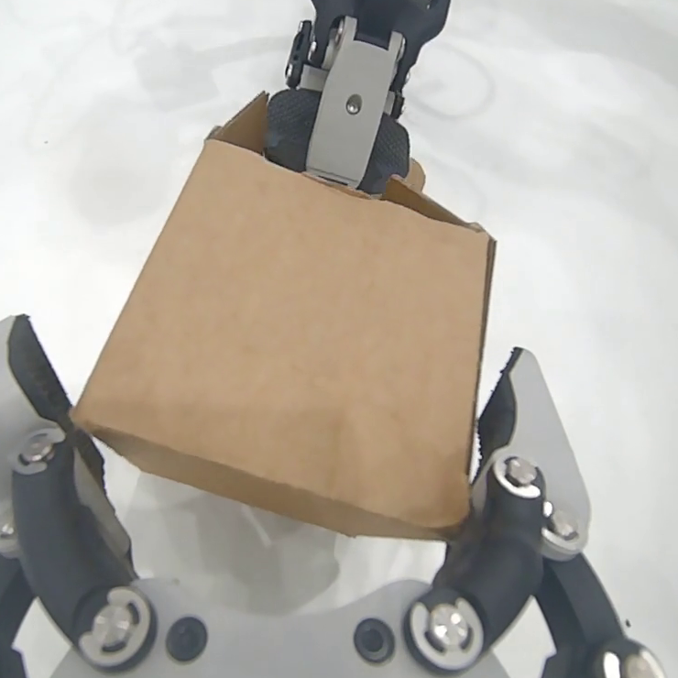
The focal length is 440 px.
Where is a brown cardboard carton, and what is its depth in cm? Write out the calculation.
Pixel: (312, 268)
Endpoints: (139, 275), (476, 406)
Size in the image = √((476 - 139)² + (406 - 275)²) = 362 px
Real size ≈ 8.6 cm
Distance from the camera = focal length · real size / size in the image = 440 · 8.6 / 362 = 10.5 cm
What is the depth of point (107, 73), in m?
0.231
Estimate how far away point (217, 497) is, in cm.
15.4
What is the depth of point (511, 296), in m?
0.211
